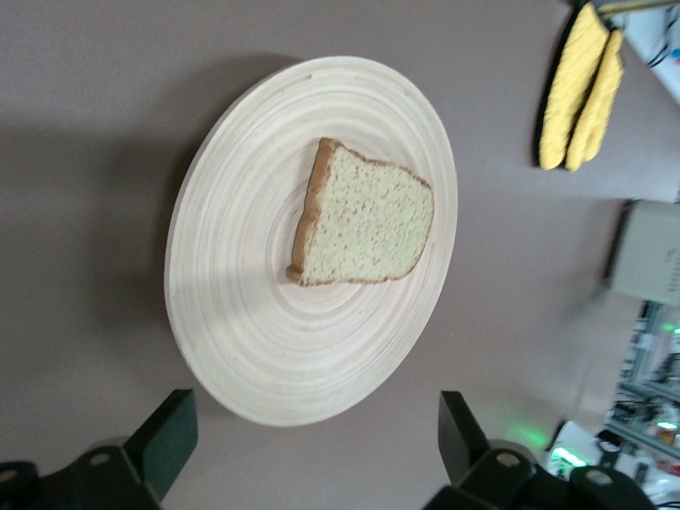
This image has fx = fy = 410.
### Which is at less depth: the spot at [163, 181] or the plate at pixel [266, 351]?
the spot at [163, 181]

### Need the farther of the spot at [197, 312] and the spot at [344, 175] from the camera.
the spot at [344, 175]

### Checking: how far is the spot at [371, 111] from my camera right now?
33.4 cm

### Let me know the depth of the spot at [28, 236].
22.4 cm

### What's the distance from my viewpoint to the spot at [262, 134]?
27.3 cm

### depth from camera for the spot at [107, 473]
10.1 cm

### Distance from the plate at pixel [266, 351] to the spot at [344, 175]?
15.4 cm

